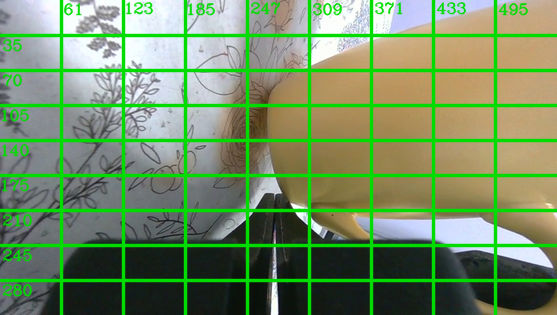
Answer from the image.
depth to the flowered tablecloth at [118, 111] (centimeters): 6.6
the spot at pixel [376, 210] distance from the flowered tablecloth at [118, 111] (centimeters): 9.0
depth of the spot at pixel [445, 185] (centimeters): 9.0
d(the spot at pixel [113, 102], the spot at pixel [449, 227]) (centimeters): 71.7
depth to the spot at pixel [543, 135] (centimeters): 7.8
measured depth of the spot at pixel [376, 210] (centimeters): 10.7
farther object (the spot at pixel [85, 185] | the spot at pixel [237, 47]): spot at pixel [237, 47]
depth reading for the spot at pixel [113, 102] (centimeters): 6.4
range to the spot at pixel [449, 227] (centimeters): 62.4
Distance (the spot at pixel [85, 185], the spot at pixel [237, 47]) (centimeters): 6.5
